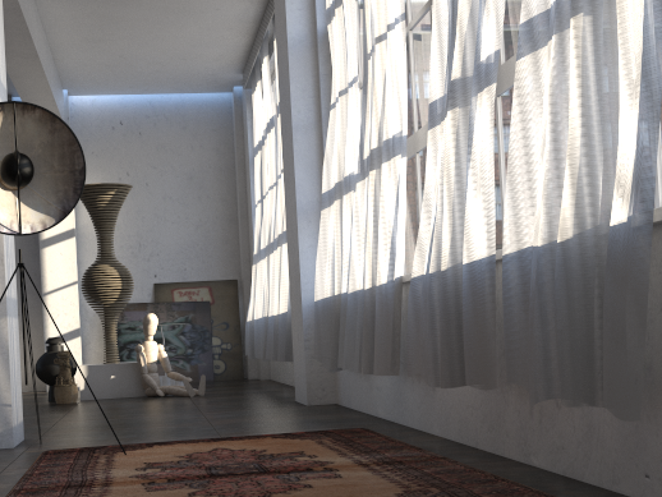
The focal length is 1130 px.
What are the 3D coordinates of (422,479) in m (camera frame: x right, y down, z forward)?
(0.34, 0.85, 4.12)

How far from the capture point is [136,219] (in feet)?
51.1

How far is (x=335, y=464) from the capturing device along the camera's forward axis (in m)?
4.76

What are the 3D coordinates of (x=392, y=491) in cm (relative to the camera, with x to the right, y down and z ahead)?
(21, 84, 387)

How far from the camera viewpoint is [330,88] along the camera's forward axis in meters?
9.07

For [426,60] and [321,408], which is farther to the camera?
[321,408]

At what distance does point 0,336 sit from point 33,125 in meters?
1.26

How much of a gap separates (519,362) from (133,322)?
39.2ft

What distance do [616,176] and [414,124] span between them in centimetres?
339

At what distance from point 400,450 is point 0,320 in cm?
270

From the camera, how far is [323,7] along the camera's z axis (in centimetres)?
911

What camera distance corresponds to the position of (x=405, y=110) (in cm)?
644

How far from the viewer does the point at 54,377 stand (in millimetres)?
12072

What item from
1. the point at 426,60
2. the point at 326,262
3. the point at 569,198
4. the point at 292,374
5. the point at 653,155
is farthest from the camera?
the point at 292,374

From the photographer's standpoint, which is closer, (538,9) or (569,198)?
(569,198)

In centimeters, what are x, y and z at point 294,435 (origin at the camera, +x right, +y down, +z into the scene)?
(-20, 104, 628)

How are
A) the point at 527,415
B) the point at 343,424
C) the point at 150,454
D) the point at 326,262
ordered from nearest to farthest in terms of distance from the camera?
the point at 527,415 < the point at 150,454 < the point at 343,424 < the point at 326,262

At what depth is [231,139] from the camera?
1590cm

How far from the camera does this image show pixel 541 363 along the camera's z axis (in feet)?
11.6

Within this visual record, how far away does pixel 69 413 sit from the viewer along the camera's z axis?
9.69 meters

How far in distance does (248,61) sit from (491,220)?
391 inches

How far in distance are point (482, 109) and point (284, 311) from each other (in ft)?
21.0

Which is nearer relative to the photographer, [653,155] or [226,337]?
[653,155]
